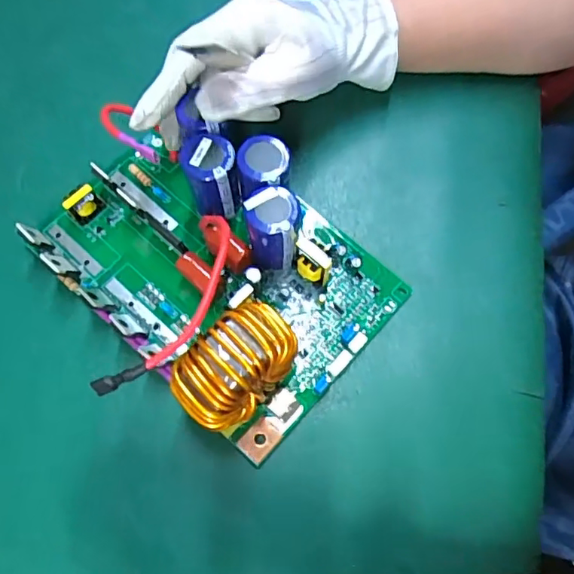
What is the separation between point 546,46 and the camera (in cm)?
36.2

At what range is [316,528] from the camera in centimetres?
28.3

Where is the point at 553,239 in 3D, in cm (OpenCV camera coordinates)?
(20.0, -3.5, 39.3)

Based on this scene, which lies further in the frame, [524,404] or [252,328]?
[524,404]

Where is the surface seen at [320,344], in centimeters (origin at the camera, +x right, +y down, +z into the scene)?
(2.0, 3.4, 30.9)

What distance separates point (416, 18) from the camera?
331 millimetres

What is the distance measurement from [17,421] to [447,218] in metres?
0.287

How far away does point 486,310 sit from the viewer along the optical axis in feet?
1.035

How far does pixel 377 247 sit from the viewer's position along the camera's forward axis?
1.099ft

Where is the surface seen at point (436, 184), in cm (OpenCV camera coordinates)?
(10.1, -6.8, 35.3)

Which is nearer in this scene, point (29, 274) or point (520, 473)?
point (520, 473)

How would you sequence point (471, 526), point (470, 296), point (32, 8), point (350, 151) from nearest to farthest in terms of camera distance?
point (471, 526) → point (470, 296) → point (350, 151) → point (32, 8)

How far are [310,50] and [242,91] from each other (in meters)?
0.046

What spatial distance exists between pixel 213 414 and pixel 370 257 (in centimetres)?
14.0

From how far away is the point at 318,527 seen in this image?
284 millimetres

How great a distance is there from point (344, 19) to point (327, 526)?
0.958ft

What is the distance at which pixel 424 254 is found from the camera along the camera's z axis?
33.3 centimetres

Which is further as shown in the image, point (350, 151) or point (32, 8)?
point (32, 8)

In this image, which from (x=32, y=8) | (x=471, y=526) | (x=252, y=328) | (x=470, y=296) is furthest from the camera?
(x=32, y=8)

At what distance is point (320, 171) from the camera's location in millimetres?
352

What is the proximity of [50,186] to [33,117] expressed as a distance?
2.45 inches

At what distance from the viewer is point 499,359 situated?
30.8 centimetres

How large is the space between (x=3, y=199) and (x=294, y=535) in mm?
277
